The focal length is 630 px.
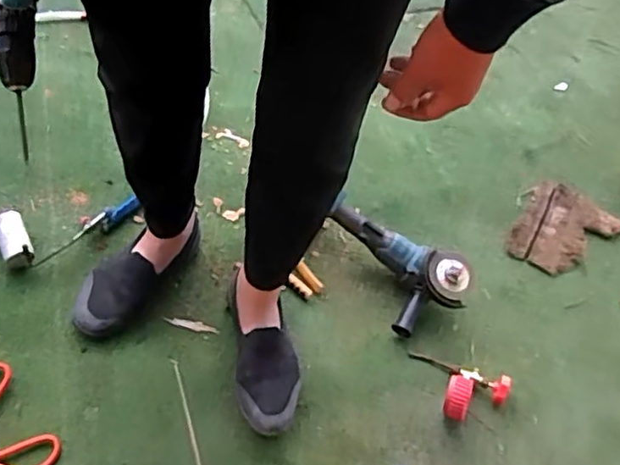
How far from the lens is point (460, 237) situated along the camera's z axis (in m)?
1.338

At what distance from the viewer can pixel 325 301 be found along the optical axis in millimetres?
1168

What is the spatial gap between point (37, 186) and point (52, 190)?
28 millimetres

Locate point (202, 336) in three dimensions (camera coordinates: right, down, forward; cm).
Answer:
(-18.7, 18.0, 107.6)

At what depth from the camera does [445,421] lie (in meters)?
1.105

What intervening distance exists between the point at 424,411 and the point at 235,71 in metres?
0.900

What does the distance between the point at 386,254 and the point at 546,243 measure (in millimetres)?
368

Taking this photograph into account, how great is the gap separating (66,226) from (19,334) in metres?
0.225

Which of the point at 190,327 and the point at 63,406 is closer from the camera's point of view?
the point at 63,406

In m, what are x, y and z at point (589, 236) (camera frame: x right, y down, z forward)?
(0.549, 0.007, 1.400)

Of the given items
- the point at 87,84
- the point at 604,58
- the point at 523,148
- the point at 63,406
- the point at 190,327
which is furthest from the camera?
the point at 604,58

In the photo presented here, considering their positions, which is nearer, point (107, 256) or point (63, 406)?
point (63, 406)

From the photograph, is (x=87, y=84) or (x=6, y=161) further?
(x=87, y=84)

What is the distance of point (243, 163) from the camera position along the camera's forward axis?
1.251m

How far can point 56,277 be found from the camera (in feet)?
3.359

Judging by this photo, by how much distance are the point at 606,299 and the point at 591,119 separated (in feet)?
1.747

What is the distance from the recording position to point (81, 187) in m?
1.142

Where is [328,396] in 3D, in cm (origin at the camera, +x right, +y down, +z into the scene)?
(2.5, 27.2, 107.5)

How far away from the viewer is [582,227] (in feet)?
4.599

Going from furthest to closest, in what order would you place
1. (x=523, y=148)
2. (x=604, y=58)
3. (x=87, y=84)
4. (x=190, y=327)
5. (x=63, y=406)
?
(x=604, y=58) → (x=523, y=148) → (x=87, y=84) → (x=190, y=327) → (x=63, y=406)

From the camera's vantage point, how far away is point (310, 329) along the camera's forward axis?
44.53 inches

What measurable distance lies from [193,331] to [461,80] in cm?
65.6

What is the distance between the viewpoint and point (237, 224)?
1.192 meters
